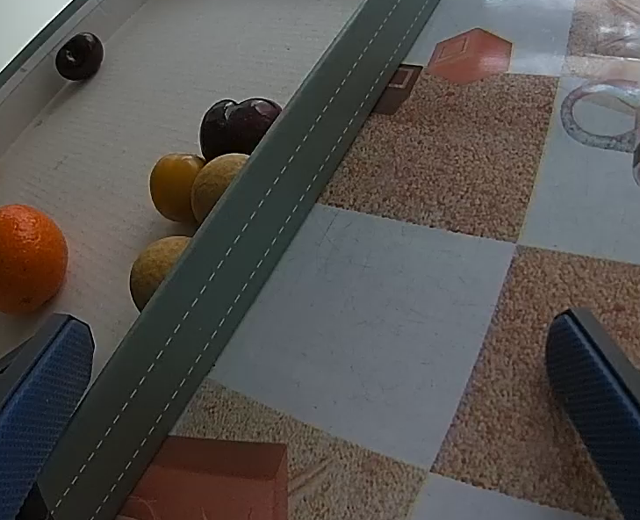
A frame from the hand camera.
the surface at column 634, row 79 to the surface at column 498, row 265 dist - 79 millimetres
the surface at column 503, row 420 z-depth - 112 millimetres
the surface at column 377, row 33 distance from viewpoint - 164 millimetres
the surface at column 634, row 79 depth estimate - 143 millimetres
farther from viewpoint the surface at column 12, row 219 vs the surface at column 498, row 265 - the surface at column 12, row 219
the surface at column 620, row 458 / the surface at column 12, row 219 distance - 180 millimetres
distance from the surface at column 503, row 420 to the surface at column 377, row 33 - 123 millimetres
